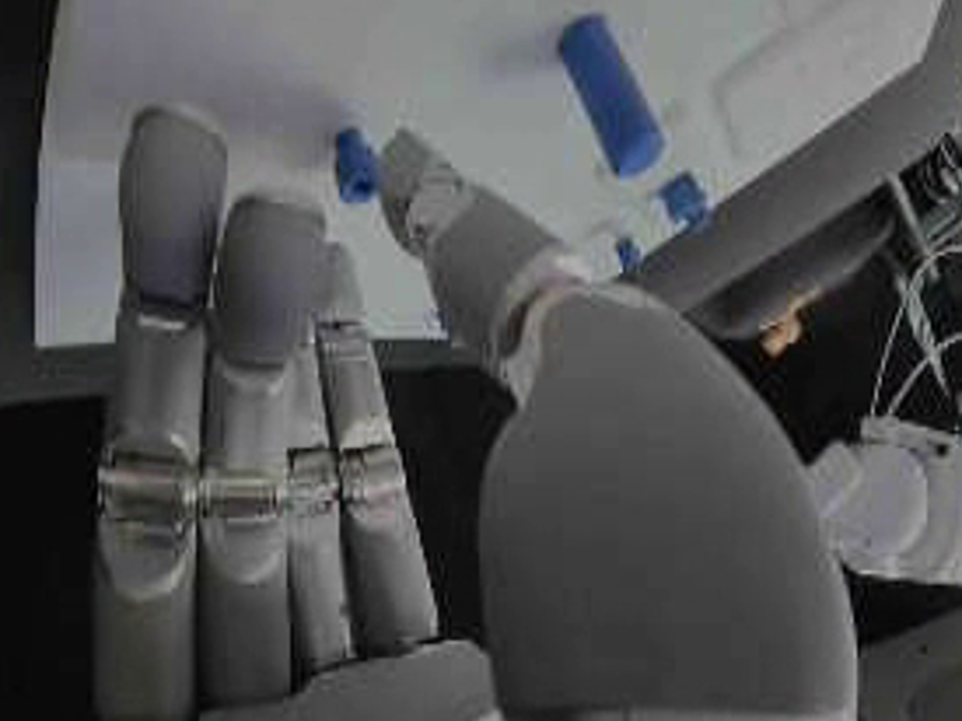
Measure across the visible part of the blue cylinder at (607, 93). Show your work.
Actual size ≈ 4.1 cm
Edges: (572, 22), (644, 166)
Apparent size = √((644 - 572)² + (166 - 22)²) = 161 px
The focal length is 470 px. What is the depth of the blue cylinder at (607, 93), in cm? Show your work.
Distance = focal length × actual size / apparent size = 470 × 4.1 / 161 = 12.0 cm
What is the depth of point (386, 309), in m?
0.27
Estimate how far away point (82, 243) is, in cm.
12.7
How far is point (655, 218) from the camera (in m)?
0.30
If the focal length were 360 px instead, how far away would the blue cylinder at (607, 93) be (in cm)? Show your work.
Distance = focal length × actual size / apparent size = 360 × 4.1 / 161 = 9.2 cm
